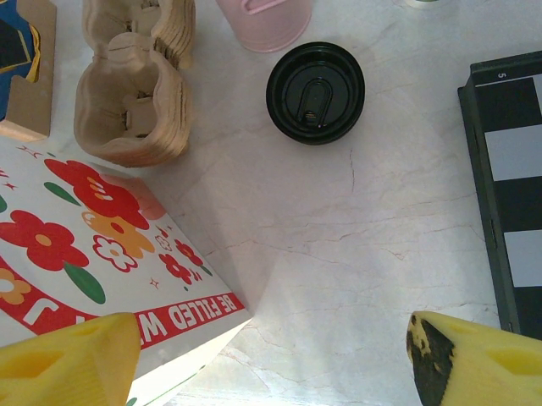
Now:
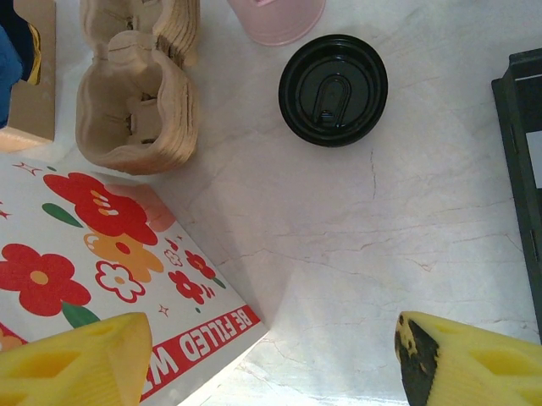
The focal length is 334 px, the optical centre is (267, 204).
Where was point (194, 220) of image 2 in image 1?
[184, 212]
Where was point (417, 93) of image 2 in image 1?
[392, 98]
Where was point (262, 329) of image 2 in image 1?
[246, 314]
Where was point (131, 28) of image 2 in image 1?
[130, 31]
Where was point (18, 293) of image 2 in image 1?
[25, 248]
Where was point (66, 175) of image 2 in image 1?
[64, 161]
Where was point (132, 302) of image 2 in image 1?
[126, 271]
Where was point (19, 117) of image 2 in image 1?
[17, 112]
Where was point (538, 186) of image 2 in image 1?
[495, 179]
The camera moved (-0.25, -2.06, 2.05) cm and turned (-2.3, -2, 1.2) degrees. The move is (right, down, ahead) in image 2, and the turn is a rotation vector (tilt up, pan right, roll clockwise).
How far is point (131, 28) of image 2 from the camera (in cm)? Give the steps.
Same point in image 1: (130, 31)
Lens distortion: small
Corrected for the turn = (130, 31) rotated by (2.3, 2, -1.2) degrees = (137, 19)
Disparity in y = 19 − 28 = -9 px, too small to triangulate
Depth by eye ≈ 34.9 cm
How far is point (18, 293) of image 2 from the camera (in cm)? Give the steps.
Same point in image 1: (25, 248)
Lens distortion: small
Corrected for the turn = (25, 248) rotated by (2.3, 2, -1.2) degrees = (44, 238)
Disparity in y = 238 − 293 = -55 px
Pixels from centre = 238 − 204 = 34 px
Depth = (focal length × move down − pixels from centre × move ahead) ÷ disparity = (334 × (-2.06) − 34 × 2.05) ÷ (-55) = (-688.04 − 69.7) ÷ (-55) = -757.74 ÷ (-55) = 13.8 cm
